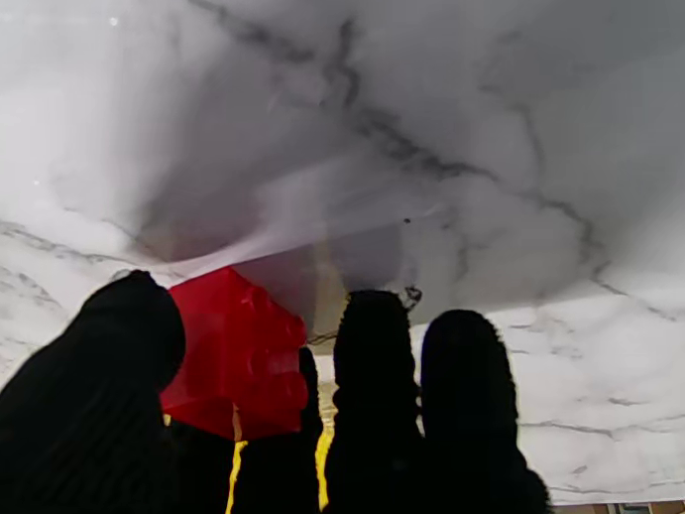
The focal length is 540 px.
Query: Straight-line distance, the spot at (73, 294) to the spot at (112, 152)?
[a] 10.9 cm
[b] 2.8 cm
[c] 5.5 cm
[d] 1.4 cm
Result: c
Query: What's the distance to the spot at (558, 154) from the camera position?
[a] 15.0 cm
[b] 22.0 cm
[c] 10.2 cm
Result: c
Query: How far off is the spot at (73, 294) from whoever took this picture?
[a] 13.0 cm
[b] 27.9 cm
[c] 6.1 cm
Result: a
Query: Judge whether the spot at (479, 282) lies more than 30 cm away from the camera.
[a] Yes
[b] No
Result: b
